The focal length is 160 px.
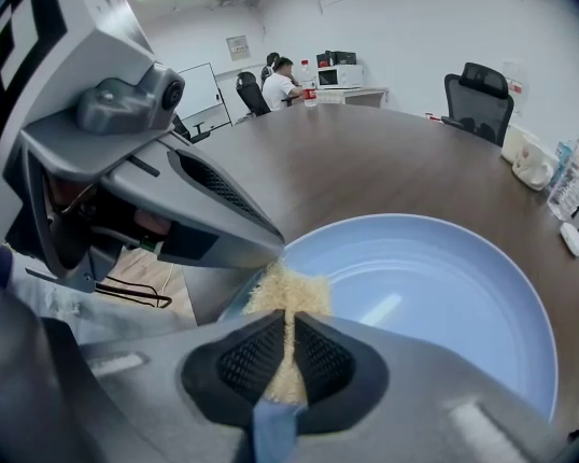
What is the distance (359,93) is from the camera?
1455 millimetres

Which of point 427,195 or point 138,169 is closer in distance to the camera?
point 138,169

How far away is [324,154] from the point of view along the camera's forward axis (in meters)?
0.31

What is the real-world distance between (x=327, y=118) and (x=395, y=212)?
19.25 inches

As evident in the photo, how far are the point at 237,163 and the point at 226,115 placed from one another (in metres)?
4.05

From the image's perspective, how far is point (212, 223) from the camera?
0.212 feet

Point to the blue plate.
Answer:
[445, 281]

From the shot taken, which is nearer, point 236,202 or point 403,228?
point 236,202

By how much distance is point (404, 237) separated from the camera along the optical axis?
0.13 m

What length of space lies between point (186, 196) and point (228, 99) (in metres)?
4.40

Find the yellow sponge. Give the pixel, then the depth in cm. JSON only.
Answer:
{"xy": [291, 293], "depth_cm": 11.9}

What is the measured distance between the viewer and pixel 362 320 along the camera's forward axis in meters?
0.11

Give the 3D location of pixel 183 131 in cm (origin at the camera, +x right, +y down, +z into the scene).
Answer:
(-217.0, -204.9, 267.3)

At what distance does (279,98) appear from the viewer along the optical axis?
66.27 inches

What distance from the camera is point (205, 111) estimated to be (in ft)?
9.54

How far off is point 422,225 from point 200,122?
4.37 meters

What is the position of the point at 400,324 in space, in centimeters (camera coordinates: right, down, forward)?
(8.6, 7.1, 10.2)

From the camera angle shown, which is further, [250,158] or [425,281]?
[250,158]

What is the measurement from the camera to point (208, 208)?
68mm
